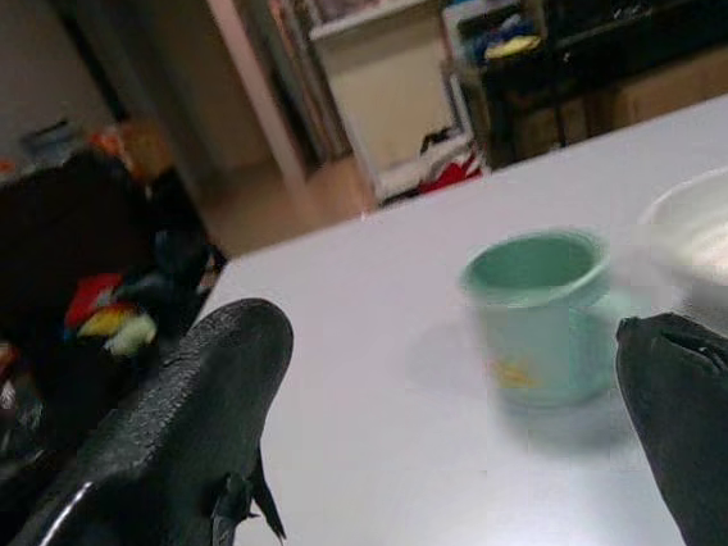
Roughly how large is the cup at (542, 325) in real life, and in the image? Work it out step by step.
Physical size ≈ 10.8 cm
Opposite edges: (529, 234), (554, 406)
Size in the image = sqrt((554 - 529)^2 + (406 - 234)^2) = 174 px
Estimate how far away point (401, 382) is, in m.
0.39
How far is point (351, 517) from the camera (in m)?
0.30
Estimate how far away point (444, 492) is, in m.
0.29
